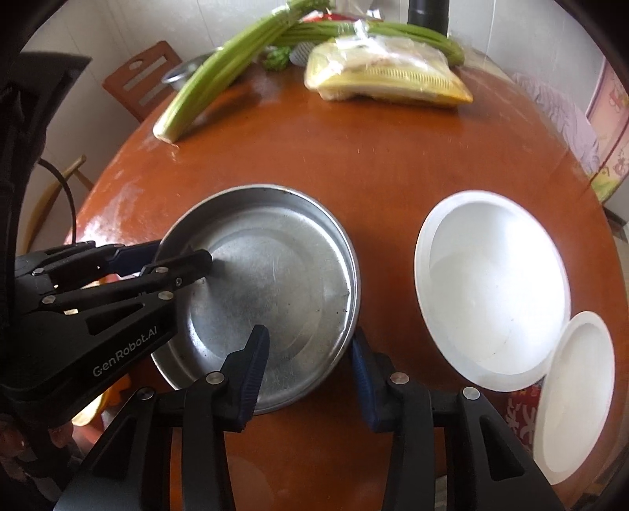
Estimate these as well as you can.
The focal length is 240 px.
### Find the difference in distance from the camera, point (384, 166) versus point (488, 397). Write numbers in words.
Three inches.

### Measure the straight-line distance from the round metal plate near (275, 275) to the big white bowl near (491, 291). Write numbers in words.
Six inches.

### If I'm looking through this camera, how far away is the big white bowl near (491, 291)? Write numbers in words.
Five inches.

